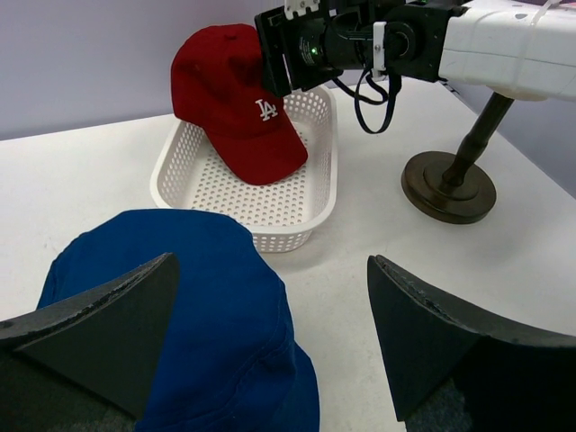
Query: Depth estimate for the basket at 271,202, please.
Result: The basket at 271,202 sits 21.7 inches from the camera.
Query: For the surface at 467,325 and the hat at 181,307, which is farther from the camera?
Result: From the camera's viewpoint, the farther of the surface at 467,325 and the hat at 181,307 is the hat at 181,307.
Query: depth from camera for the surface at 221,149
Result: The photo places the surface at 221,149 at a depth of 21.6 inches.
Query: What's the camera's distance to the surface at 245,268?
Result: By my estimate, the surface at 245,268 is 8.8 inches from the camera.
Query: How far does the surface at 462,211 lie from the point of view of this shot?
Result: The photo places the surface at 462,211 at a depth of 21.8 inches.
Query: Camera distance of the surface at 99,166?
Result: The photo places the surface at 99,166 at a depth of 22.5 inches.
Query: Need depth of the surface at 221,118 from the camera.
Result: In this image, the depth of the surface at 221,118 is roughly 20.8 inches.
Query: depth from camera for the surface at 391,22
Result: From where the picture was taken, the surface at 391,22 is about 11.8 inches away.
